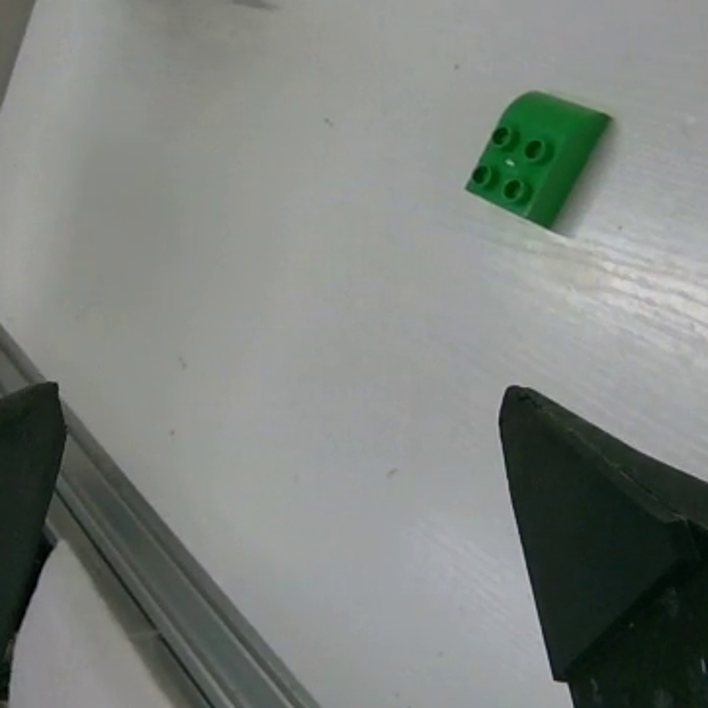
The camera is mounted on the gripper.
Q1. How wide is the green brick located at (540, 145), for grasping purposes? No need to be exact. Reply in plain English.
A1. Maybe 34 mm.

